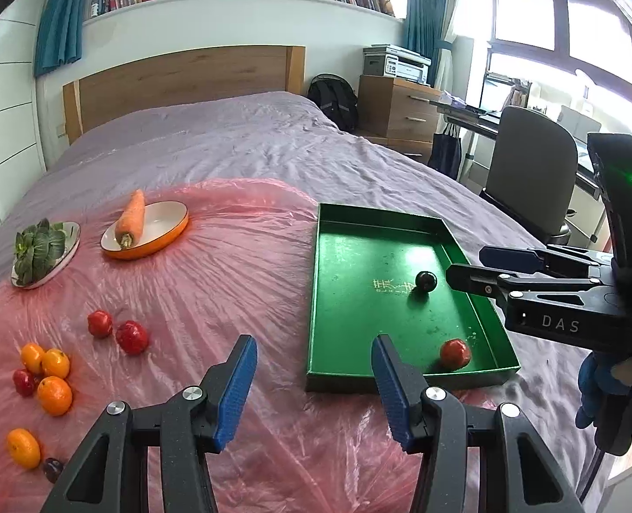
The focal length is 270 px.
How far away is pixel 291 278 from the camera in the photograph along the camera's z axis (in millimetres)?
325

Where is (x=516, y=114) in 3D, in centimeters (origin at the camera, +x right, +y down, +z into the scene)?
(78.2, -57.2, 73.3)

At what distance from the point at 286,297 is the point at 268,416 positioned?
138 mm

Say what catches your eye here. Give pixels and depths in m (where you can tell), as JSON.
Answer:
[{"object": "bed", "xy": [244, 150], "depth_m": 0.769}, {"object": "white plate", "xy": [72, 234]}, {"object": "pink plastic sheet", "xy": [222, 282], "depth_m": 0.307}, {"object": "orange-rimmed dish", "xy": [169, 238], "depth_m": 0.372}, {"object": "green tray", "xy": [316, 282]}]

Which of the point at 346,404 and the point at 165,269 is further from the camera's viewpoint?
the point at 165,269

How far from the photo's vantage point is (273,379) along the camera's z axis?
217mm

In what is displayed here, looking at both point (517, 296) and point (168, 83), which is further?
point (168, 83)

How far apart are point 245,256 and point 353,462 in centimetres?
27.5

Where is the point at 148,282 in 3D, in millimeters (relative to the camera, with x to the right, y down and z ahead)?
(-215, 31, 299)

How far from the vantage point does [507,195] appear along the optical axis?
3.018 ft

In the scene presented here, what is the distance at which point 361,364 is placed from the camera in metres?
0.240

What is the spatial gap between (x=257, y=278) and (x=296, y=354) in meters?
0.112

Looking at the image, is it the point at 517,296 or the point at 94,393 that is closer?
the point at 517,296

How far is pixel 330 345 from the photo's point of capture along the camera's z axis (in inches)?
10.04

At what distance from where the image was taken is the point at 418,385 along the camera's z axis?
0.255ft

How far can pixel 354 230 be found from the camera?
1.409ft

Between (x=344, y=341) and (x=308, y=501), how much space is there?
0.522 ft

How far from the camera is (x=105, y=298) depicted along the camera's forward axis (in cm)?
26.8
